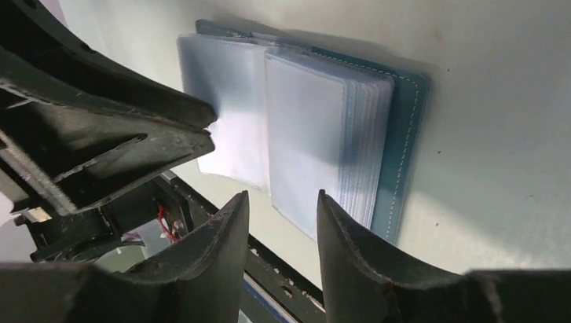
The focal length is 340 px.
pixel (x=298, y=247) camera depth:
24.3 cm.
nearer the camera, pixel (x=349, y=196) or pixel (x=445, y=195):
Pixel (x=445, y=195).
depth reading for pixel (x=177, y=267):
7.2 cm.
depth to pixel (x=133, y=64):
36.8 cm.
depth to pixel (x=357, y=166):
14.9 cm.
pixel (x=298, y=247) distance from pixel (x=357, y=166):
11.3 cm.
